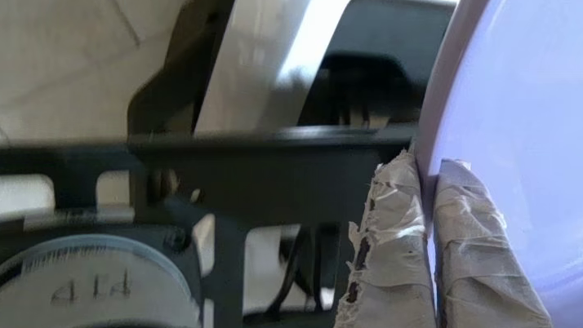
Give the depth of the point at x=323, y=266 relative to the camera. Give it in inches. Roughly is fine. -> About 13 in
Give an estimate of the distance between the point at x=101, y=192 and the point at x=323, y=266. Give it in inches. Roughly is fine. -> About 5 in
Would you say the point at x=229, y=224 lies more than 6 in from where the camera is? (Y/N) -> Y
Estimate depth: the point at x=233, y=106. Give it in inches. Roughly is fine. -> About 19 in
